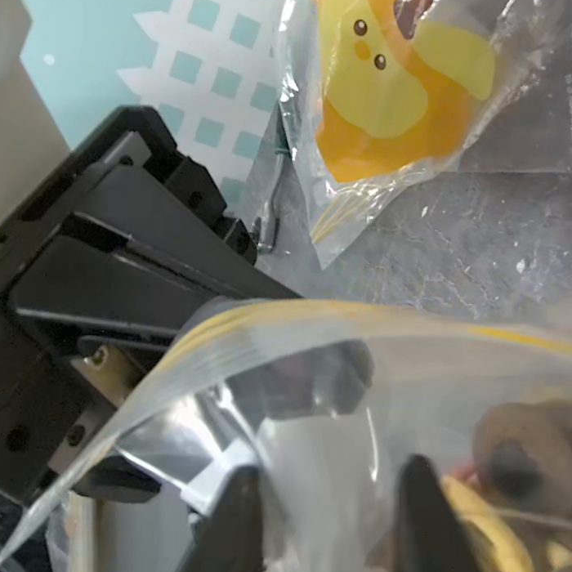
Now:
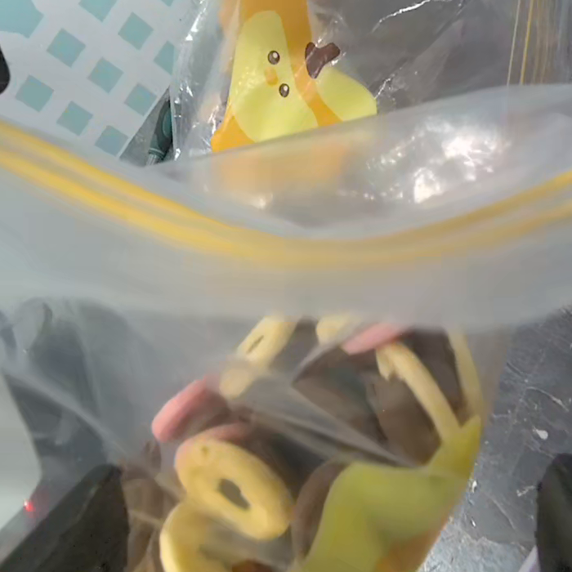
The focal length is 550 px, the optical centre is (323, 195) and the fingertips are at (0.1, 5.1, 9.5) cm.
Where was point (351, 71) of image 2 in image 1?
[456, 16]
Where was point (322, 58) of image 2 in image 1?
[414, 12]
